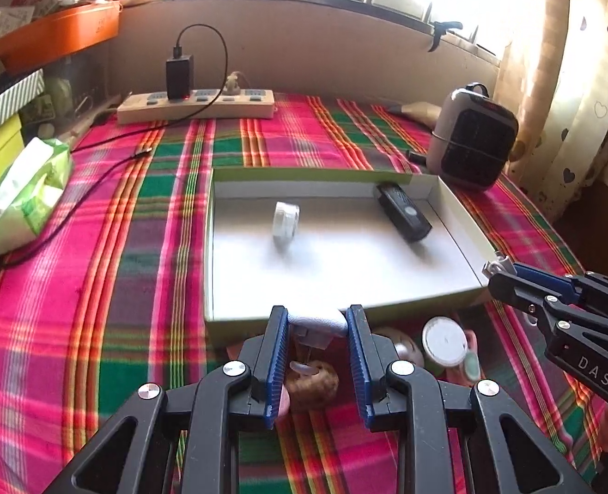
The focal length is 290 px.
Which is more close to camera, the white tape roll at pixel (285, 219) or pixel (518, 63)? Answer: the white tape roll at pixel (285, 219)
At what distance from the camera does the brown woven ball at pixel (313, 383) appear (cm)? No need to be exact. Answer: 14cm
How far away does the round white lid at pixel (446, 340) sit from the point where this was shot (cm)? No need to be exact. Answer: 16cm
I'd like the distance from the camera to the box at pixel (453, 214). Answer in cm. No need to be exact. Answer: 27cm
